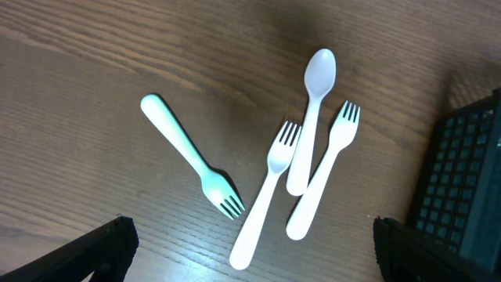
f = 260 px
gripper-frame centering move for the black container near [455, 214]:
17cm to the right, then 8cm down.
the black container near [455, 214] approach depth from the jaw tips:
9cm.
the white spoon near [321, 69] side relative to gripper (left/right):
Right.
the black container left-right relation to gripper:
Right.
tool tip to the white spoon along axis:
21cm.
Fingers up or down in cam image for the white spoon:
Up.
